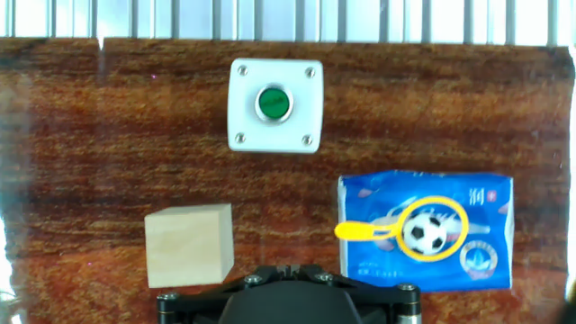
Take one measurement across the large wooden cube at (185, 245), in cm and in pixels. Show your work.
Real size ≈ 7.2 cm
Edge pixels: (146, 248), (232, 243)
Apparent size = √((232 − 146)² + (248 − 243)²) = 86 px
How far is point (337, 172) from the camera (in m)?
0.390
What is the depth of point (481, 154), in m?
0.386
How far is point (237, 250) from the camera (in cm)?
38.6
